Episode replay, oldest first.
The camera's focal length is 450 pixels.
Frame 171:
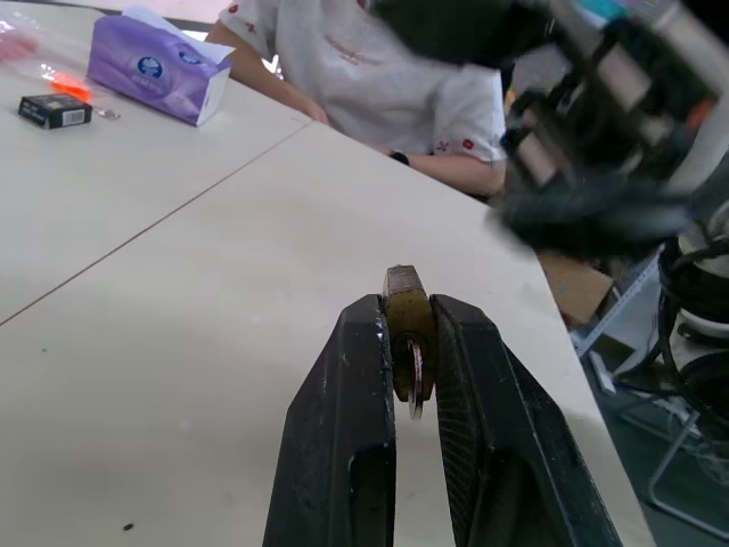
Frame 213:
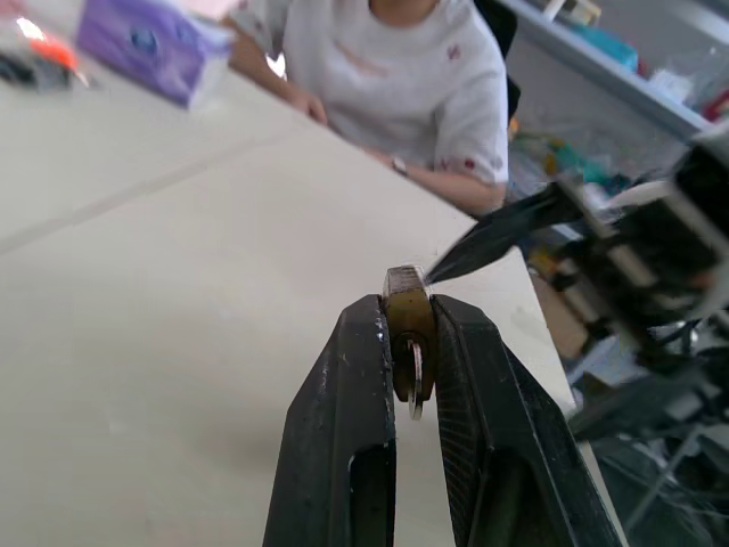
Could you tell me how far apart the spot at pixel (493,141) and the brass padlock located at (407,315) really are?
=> Approximately 80.1 centimetres
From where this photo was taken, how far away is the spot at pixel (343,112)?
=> Approximately 83.8 centimetres
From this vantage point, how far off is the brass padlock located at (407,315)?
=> Approximately 9.2 centimetres
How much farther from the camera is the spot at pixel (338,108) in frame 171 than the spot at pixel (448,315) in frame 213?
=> 77.2 centimetres
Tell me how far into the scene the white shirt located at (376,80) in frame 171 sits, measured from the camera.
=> Approximately 82.3 centimetres
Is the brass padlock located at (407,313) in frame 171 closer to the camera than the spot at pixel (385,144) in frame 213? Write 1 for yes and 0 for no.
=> 1
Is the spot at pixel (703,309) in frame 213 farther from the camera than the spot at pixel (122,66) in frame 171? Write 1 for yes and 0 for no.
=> 0
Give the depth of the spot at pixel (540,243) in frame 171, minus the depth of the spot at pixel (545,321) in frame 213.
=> -39.9 centimetres
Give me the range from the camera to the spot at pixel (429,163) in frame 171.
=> Approximately 80.2 centimetres
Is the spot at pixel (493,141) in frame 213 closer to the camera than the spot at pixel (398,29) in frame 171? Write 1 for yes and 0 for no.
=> 0
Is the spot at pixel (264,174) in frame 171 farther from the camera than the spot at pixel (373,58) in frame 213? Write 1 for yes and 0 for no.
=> 0
